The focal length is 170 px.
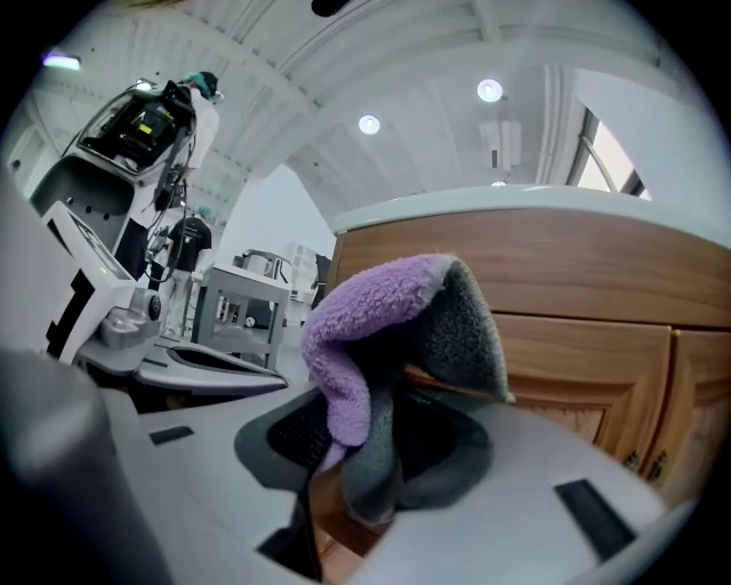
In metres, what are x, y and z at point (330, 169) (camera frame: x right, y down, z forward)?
(-0.989, -3.649, 4.236)

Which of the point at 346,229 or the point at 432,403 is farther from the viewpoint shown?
the point at 346,229

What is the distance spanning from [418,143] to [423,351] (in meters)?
5.068

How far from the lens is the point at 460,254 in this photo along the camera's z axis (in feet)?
0.354

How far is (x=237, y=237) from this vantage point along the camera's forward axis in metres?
2.353

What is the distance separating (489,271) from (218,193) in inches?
202.05

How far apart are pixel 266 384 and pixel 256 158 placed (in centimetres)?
348.7

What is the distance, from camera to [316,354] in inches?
2.54

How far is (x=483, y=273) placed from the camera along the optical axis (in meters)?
0.097

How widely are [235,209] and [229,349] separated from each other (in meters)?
2.733

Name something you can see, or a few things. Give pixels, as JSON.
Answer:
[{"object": "cloth", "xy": [390, 331]}]

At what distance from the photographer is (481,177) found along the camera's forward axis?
3.632 meters

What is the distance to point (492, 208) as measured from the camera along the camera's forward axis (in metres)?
0.099

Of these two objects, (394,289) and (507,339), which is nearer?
(394,289)

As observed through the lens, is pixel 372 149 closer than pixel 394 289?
No

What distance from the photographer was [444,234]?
4.59 inches

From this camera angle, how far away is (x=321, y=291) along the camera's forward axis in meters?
1.532

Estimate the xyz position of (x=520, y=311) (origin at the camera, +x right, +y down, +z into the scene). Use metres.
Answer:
(0.091, 0.008, 0.081)
